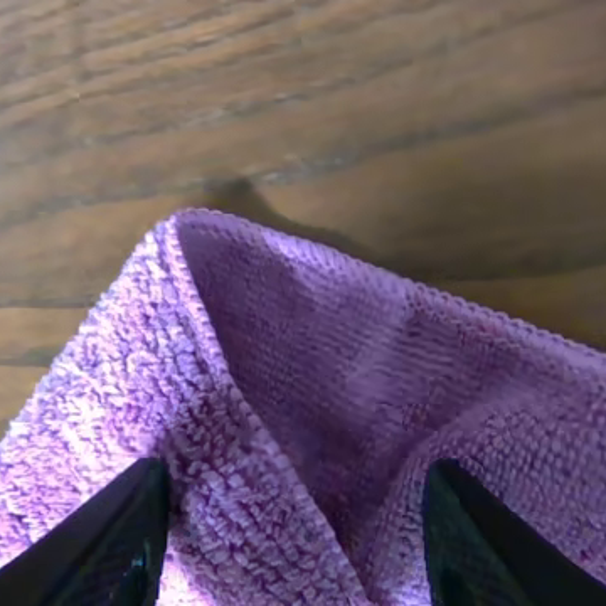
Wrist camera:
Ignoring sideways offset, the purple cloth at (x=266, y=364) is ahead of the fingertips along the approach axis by 2.0 centimeters.
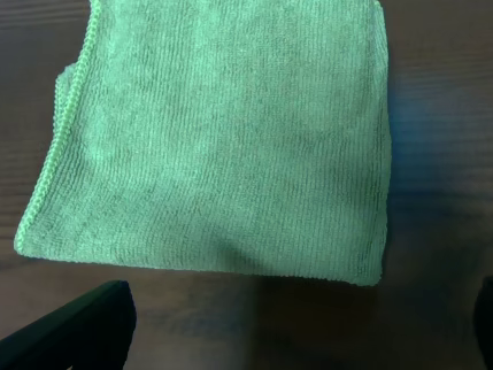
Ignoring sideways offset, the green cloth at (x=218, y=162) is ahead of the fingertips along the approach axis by 7.1 centimeters.
